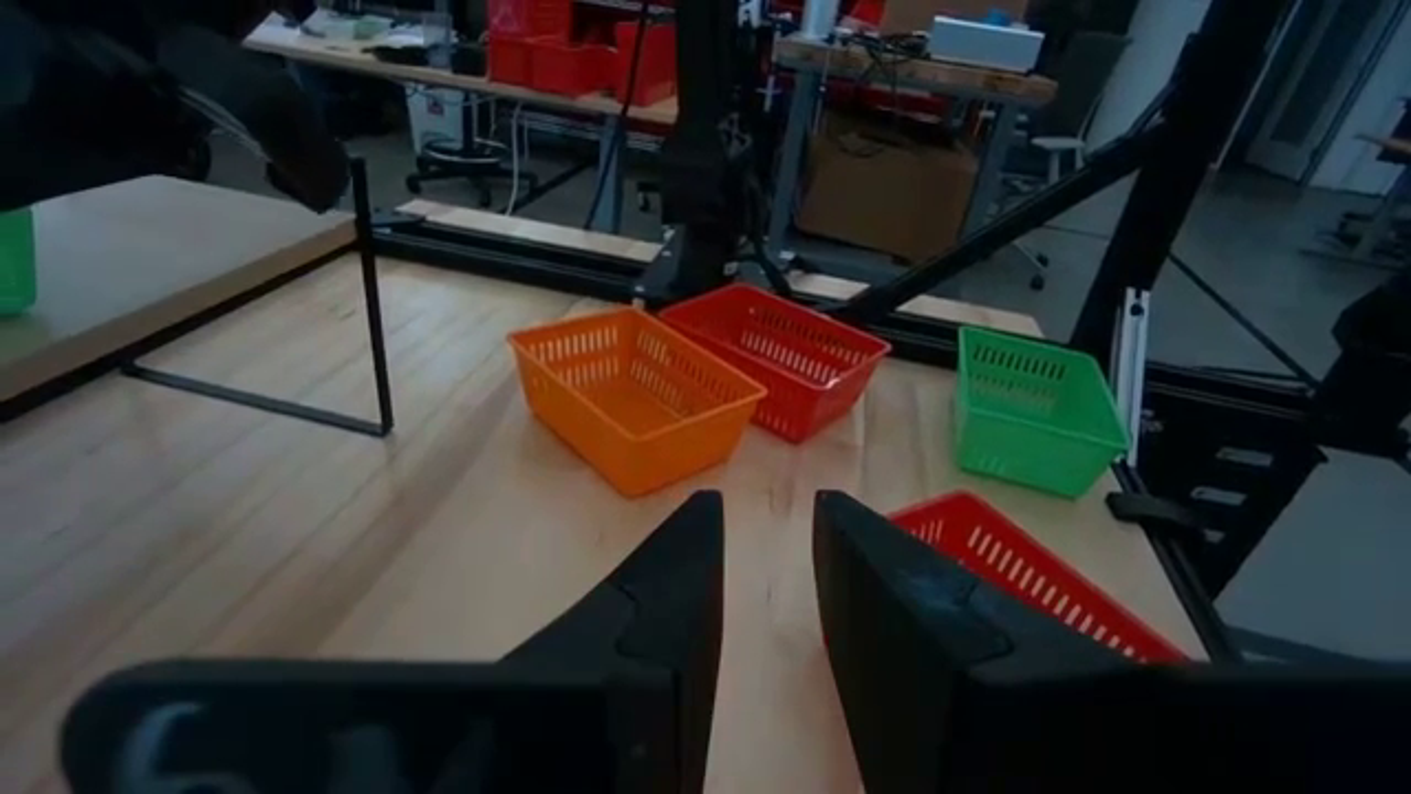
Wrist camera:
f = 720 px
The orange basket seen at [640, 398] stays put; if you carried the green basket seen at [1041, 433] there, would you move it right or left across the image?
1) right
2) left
2
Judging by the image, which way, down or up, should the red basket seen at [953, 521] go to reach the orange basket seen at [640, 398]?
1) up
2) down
1
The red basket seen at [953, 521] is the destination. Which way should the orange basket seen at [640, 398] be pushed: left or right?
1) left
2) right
2
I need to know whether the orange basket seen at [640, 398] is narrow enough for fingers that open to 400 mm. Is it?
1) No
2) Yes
2
